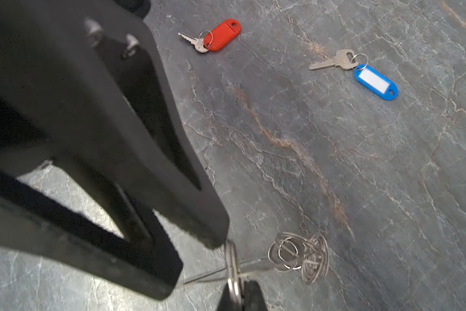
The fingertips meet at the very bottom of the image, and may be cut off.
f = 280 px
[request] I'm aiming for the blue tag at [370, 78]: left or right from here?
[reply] Should be right.
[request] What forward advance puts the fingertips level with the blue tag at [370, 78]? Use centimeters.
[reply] 21.9 cm forward.
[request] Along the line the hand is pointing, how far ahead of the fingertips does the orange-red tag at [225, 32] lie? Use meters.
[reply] 0.266 m forward.
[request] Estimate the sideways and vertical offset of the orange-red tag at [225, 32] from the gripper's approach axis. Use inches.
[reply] It's 0.4 in left and 1.9 in up.
